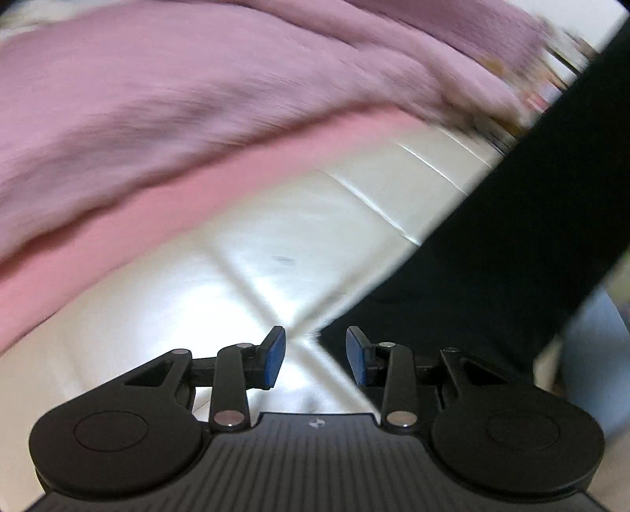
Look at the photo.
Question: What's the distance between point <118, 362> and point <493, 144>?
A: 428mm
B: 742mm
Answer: B: 742mm

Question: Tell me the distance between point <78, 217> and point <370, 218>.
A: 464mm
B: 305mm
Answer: B: 305mm

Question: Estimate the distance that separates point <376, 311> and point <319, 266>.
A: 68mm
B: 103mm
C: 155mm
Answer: A: 68mm

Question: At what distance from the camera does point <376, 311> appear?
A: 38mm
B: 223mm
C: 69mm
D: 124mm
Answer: B: 223mm

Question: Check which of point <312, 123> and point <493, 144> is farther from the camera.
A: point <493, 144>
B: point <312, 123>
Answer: A: point <493, 144>

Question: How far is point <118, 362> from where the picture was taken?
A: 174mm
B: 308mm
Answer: A: 174mm

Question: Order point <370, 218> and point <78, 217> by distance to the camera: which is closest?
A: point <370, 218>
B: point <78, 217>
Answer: B: point <78, 217>

